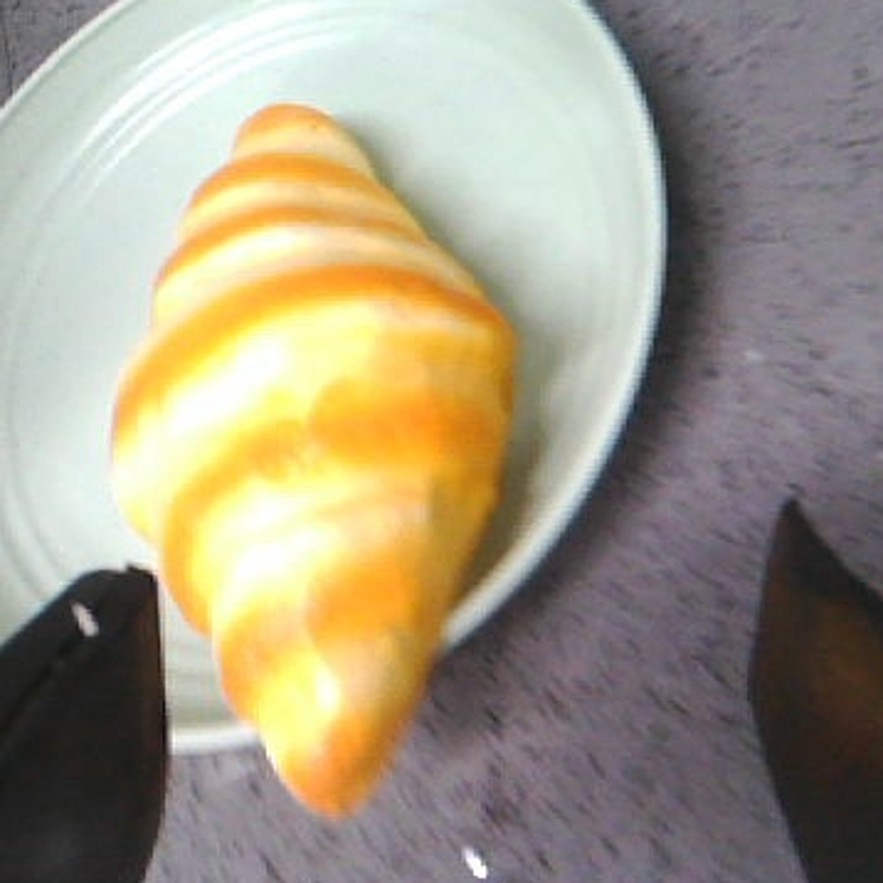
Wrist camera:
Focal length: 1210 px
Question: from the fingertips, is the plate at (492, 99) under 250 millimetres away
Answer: Yes

